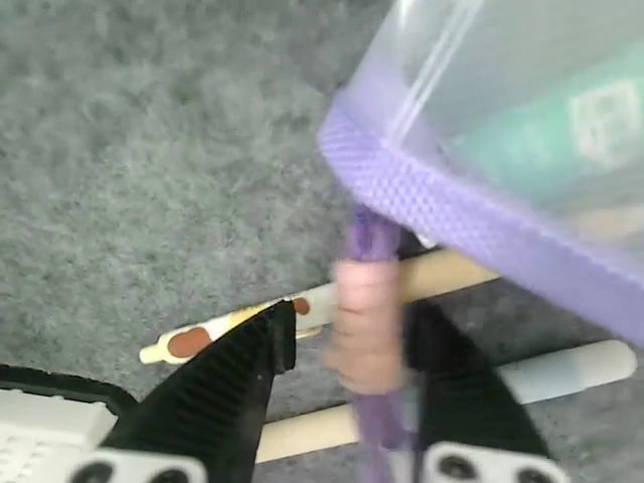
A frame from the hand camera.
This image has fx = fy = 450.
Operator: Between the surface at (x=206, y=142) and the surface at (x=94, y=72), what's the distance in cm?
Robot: 2.9 cm
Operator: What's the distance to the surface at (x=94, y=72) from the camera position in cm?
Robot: 10.7 cm
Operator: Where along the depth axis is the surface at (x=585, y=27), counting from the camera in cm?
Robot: 9.3 cm
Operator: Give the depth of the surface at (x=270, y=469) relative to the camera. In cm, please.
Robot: 17.5 cm
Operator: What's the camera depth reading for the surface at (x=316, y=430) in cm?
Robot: 15.5 cm
